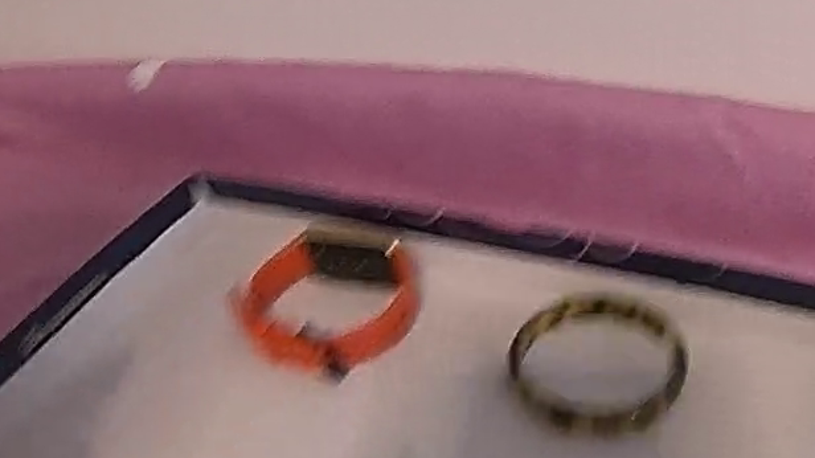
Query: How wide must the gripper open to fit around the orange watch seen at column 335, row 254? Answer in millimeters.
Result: ~69 millimeters
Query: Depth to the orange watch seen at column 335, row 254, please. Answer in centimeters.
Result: ~32.6 centimeters
